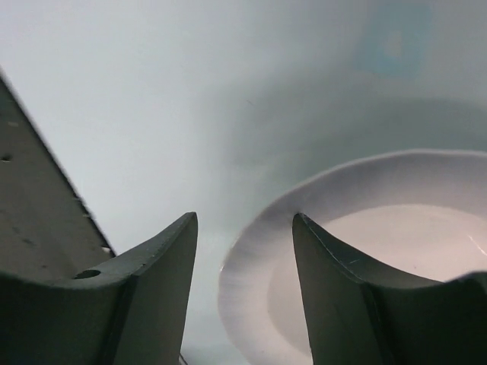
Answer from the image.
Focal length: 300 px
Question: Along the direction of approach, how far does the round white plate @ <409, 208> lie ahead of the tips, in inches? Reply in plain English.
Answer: 0.3 inches more.

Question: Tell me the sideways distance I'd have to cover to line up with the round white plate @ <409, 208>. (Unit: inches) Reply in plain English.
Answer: That's 3.6 inches right.

